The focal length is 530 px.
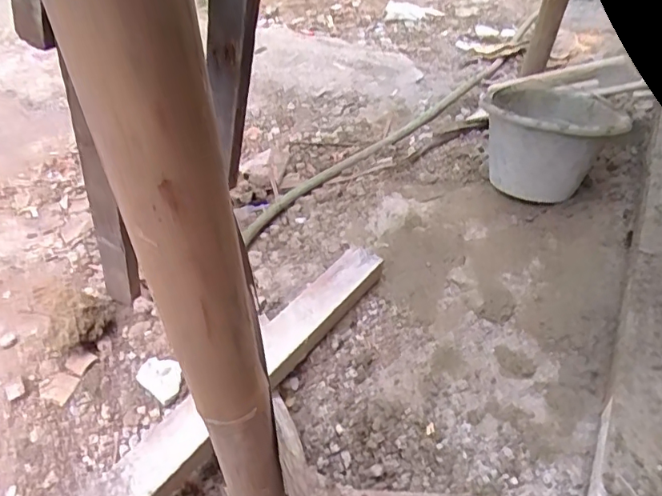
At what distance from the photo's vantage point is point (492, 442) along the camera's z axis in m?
0.681

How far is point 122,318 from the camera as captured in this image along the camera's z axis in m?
0.980

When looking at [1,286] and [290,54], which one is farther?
[290,54]

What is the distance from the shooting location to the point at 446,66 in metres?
1.540

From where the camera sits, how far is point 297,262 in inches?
39.38

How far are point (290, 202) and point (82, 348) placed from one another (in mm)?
479

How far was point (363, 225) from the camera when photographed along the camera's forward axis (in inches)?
40.46

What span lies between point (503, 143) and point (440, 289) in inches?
11.33

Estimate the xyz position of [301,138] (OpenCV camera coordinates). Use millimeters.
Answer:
(-72, -268, 1290)

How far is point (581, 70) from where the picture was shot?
1.129 metres

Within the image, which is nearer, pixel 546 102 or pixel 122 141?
pixel 122 141

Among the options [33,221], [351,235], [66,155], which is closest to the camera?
[351,235]

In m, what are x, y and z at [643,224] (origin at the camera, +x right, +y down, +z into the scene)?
(0.448, -0.034, 0.758)

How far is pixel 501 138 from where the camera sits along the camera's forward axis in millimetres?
942

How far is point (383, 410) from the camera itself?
2.469ft

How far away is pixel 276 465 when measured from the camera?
0.499 metres

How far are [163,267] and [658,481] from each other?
1.714ft

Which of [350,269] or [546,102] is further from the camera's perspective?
[546,102]

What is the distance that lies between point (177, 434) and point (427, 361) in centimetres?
36.1

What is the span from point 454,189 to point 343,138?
1.005 feet

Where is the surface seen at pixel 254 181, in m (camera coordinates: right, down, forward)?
(-0.164, -0.144, 1.142)

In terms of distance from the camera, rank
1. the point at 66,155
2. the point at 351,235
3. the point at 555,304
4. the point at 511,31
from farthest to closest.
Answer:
the point at 511,31 → the point at 66,155 → the point at 351,235 → the point at 555,304

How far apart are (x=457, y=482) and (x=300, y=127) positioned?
0.910m
